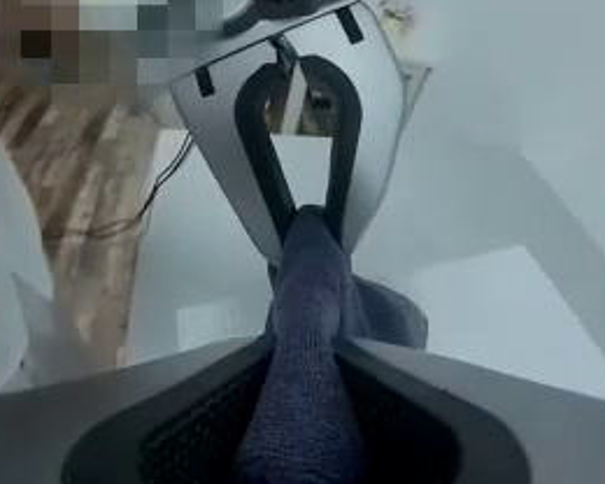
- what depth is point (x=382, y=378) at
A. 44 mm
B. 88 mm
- B
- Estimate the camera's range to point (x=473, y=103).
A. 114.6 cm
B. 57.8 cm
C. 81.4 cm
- A
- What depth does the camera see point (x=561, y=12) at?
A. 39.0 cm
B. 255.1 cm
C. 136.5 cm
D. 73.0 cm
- D
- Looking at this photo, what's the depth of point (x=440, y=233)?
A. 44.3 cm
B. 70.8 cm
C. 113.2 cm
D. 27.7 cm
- B
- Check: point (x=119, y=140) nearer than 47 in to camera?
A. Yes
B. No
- B
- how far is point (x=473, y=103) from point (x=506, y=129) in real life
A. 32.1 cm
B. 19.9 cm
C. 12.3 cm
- B
